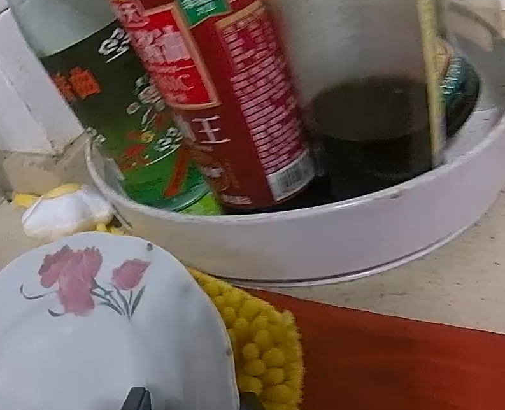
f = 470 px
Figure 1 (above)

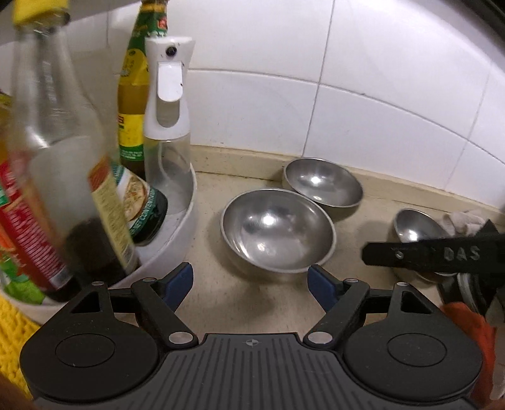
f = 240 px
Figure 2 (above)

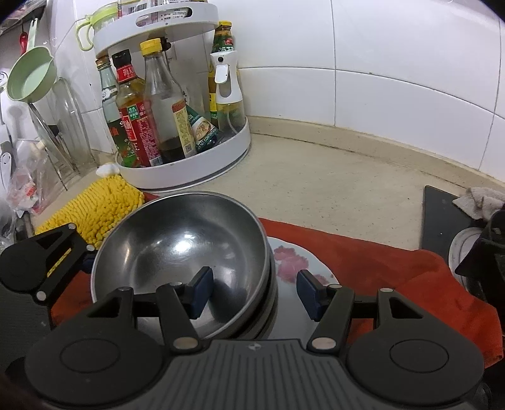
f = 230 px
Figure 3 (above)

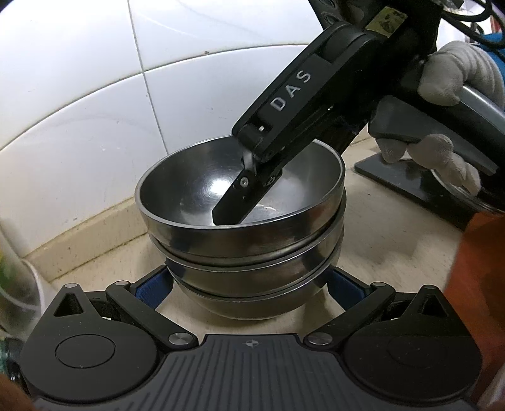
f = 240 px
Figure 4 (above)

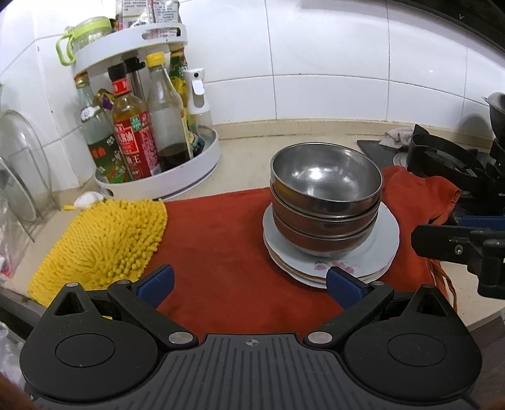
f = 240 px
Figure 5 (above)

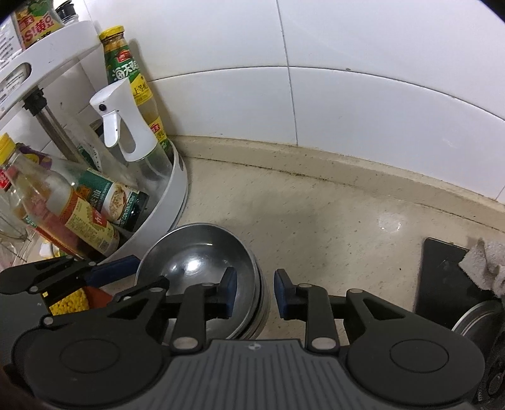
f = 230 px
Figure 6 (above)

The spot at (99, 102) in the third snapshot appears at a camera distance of 42.7 centimeters.
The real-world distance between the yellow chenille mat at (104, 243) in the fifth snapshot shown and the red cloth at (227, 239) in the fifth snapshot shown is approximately 20.0 centimeters.
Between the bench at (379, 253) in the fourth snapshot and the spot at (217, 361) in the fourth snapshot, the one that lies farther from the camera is the bench at (379, 253) in the fourth snapshot.
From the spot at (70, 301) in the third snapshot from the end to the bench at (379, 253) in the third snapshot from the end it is 24.3 centimeters.
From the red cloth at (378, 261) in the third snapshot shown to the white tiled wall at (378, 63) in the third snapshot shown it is 34.7 centimeters.
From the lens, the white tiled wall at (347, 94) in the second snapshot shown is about 30.1 centimeters away.
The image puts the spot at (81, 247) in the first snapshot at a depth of 18.7 centimeters.
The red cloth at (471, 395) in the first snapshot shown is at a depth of 16.7 centimeters.
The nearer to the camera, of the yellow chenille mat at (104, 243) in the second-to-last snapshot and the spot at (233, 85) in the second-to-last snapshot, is the yellow chenille mat at (104, 243) in the second-to-last snapshot.
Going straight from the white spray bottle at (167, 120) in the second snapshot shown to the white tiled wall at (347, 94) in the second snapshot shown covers 25.8 centimeters.
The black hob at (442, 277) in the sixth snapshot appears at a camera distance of 20.8 centimeters.
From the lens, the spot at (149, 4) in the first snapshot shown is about 16.3 centimeters away.
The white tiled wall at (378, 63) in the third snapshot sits 31.4 centimeters from the camera.
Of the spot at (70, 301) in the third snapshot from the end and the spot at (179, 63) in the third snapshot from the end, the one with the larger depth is the spot at (179, 63) in the third snapshot from the end.
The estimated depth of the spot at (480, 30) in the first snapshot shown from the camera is 27.5 centimeters.
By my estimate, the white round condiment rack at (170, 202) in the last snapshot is 31.5 centimeters from the camera.
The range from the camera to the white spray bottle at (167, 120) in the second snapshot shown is 19.8 centimeters.
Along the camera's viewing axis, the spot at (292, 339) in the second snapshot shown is 5.9 centimeters out.
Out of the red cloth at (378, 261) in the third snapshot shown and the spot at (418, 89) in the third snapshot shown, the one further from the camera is the spot at (418, 89) in the third snapshot shown.
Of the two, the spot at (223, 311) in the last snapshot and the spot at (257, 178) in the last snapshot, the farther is the spot at (257, 178) in the last snapshot.
